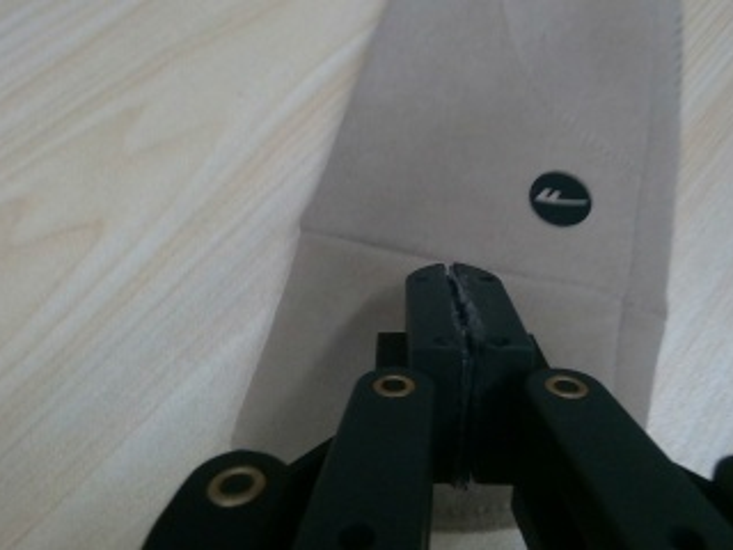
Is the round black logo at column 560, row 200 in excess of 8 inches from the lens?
no
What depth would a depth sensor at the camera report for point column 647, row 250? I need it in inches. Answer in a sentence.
From where the picture was taken, point column 647, row 250 is about 5.0 inches away.
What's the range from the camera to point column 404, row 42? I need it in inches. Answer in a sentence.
The picture puts point column 404, row 42 at a depth of 6.1 inches.
